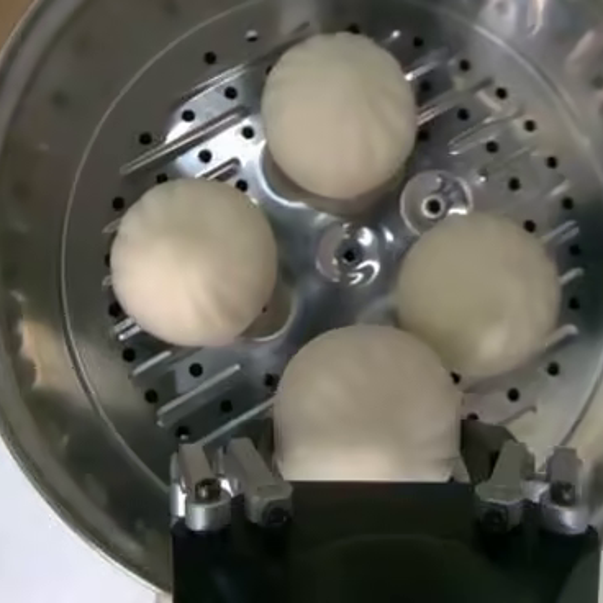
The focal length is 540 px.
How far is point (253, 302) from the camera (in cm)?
23.9
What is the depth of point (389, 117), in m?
0.239
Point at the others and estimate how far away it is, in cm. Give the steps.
Location: (338, 90)
Edges: (300, 45), (377, 187)
Size in the image = √((377 − 300)² + (187 − 45)²) = 162 px
Real size ≈ 7.3 cm
Depth = focal length × real size / size in the image = 540 × 7.3 / 162 = 24.3 cm
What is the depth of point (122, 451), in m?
0.247
